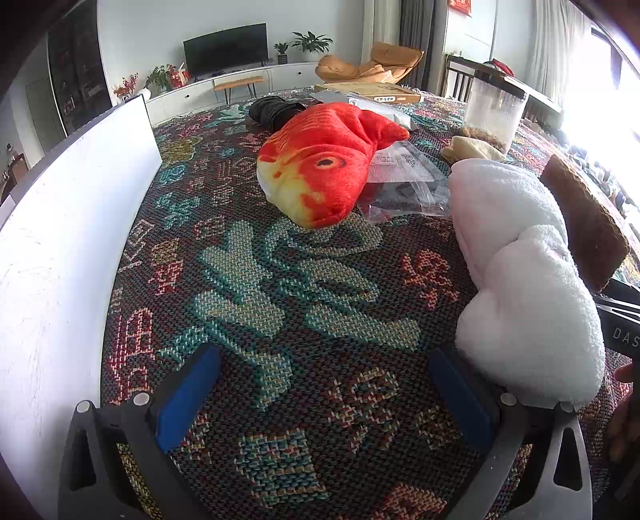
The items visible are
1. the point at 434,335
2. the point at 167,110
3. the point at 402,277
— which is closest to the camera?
the point at 434,335

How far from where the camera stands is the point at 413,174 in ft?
0.591

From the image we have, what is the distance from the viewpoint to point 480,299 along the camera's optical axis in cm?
9.6

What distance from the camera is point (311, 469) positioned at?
7.9cm

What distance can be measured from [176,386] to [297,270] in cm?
9.0

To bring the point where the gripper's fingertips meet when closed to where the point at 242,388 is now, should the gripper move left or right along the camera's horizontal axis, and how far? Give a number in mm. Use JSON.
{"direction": "left", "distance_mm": 37}

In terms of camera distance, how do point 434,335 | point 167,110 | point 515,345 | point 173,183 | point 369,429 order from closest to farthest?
point 515,345, point 369,429, point 434,335, point 173,183, point 167,110

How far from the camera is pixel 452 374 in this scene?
0.277 ft

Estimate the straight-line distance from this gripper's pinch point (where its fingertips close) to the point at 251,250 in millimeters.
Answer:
70

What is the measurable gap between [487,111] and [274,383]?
1.258 feet

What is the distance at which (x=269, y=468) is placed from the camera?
78 mm

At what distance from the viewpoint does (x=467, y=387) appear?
72mm

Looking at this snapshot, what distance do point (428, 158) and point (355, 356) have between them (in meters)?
0.223

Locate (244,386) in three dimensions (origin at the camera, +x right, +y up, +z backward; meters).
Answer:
(-0.036, -0.051, -0.101)

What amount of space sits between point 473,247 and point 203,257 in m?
0.162

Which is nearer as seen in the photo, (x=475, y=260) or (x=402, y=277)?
(x=475, y=260)

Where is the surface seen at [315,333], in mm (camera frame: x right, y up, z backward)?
(-4, -28, -118)

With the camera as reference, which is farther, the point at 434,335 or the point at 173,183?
the point at 173,183

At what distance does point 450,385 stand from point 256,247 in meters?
0.131

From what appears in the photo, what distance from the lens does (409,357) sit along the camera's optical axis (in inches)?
4.34

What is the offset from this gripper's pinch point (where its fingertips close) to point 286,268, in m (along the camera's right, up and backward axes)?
(-0.021, 0.038, -0.011)

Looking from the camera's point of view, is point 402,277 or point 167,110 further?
point 167,110

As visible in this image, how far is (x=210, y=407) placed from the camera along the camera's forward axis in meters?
0.093

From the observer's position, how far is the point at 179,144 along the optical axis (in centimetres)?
27.0

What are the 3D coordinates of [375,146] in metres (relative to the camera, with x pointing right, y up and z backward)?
(0.037, 0.093, -0.158)

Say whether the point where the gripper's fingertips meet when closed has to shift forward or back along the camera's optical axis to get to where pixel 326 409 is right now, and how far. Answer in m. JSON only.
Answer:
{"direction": "back", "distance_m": 0.035}

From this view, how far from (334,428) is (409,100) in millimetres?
530
